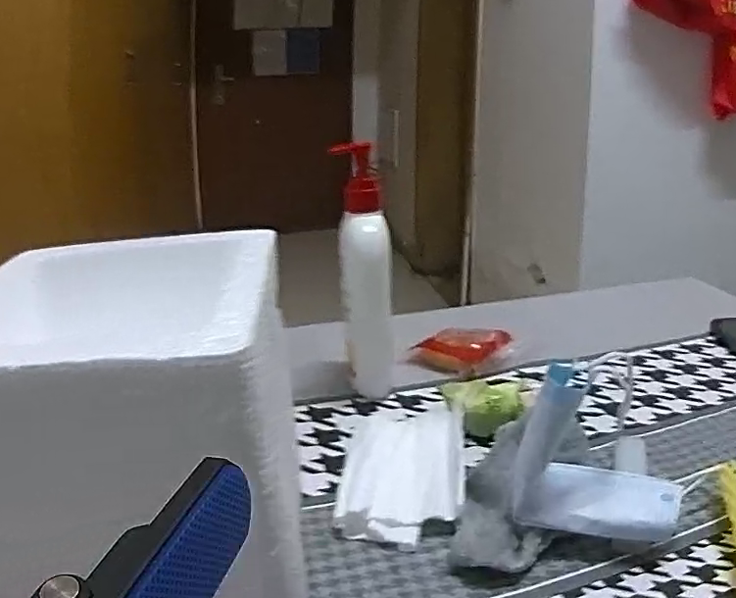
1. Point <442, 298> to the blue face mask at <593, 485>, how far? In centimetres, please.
249.3 cm.
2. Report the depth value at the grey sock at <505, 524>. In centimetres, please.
30.9 cm.
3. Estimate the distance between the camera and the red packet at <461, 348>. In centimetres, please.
51.3 cm.
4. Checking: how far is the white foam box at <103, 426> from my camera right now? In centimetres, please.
20.0 cm.
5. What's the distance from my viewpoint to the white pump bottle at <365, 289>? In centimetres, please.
45.2 cm.
